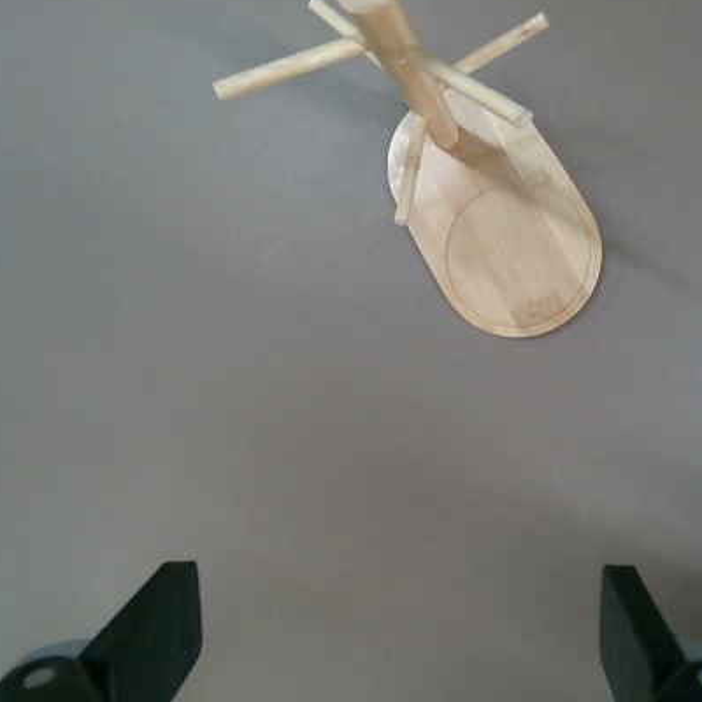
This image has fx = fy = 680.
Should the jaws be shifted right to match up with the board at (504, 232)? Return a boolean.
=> True
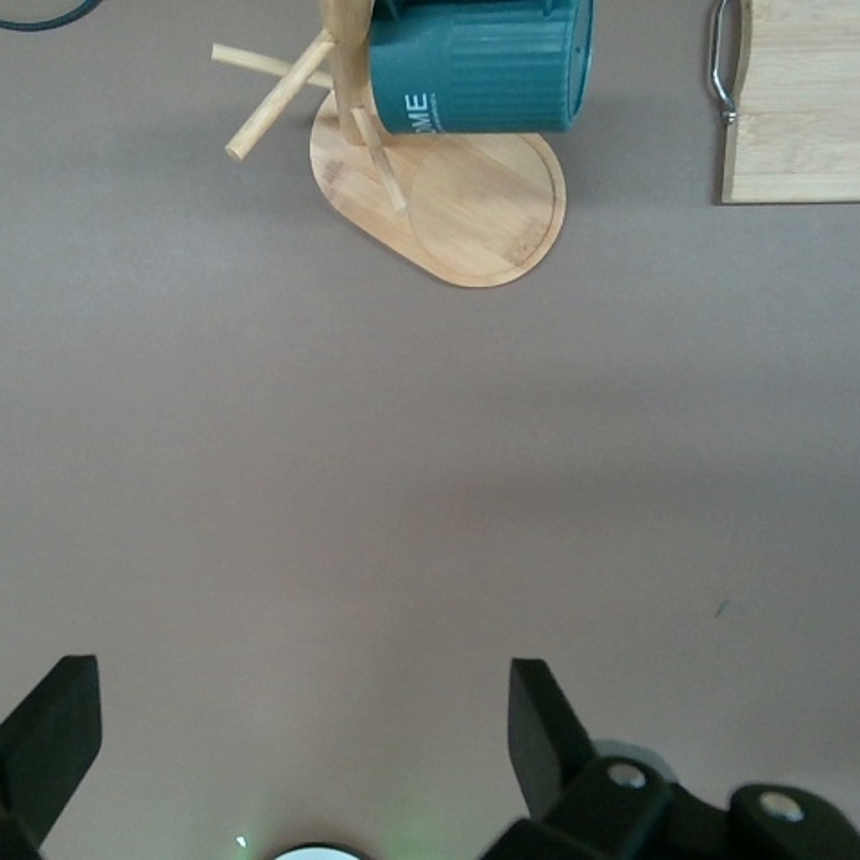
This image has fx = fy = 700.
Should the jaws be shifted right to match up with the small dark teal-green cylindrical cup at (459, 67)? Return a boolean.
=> True
